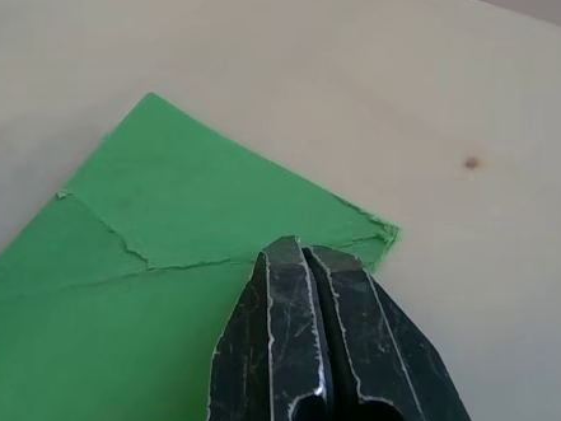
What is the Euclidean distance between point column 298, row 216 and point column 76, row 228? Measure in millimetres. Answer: 54 mm.
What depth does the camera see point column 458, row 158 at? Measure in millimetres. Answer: 124 mm.
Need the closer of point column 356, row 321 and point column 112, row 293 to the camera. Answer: Point column 356, row 321.
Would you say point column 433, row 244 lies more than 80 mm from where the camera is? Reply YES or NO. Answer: YES.
